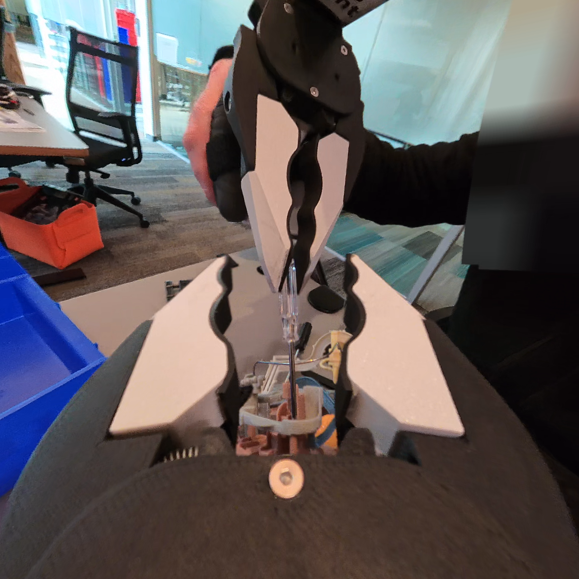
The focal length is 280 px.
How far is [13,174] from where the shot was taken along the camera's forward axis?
80.05 inches

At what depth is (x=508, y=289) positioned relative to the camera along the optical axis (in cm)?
36.7

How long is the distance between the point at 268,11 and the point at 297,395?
0.662 feet

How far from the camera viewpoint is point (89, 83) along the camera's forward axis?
1737mm

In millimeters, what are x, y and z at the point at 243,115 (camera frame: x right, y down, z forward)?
(-23, -85, 135)

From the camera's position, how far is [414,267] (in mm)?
2490

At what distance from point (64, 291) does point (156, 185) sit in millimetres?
1572

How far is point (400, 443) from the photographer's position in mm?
62

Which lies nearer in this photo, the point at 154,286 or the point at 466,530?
the point at 466,530

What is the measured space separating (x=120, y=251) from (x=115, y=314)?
5.190 feet

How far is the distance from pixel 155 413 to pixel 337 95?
0.185m

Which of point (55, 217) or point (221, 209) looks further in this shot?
point (55, 217)

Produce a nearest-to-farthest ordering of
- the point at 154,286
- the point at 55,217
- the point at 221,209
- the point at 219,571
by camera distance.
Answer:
the point at 219,571, the point at 221,209, the point at 154,286, the point at 55,217

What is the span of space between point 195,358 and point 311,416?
0.094 metres

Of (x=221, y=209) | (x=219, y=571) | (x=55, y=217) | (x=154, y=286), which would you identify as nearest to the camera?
(x=219, y=571)

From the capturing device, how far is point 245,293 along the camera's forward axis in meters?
0.462

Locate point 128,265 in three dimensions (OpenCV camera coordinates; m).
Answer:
(-0.940, -0.143, 1.611)

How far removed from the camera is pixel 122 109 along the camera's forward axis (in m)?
1.750

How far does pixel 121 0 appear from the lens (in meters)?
3.467

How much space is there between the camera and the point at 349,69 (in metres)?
0.169

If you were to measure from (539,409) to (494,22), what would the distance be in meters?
1.897

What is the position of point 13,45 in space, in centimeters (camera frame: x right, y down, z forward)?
(-238.8, -210.9, 235.9)

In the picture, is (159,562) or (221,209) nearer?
(159,562)
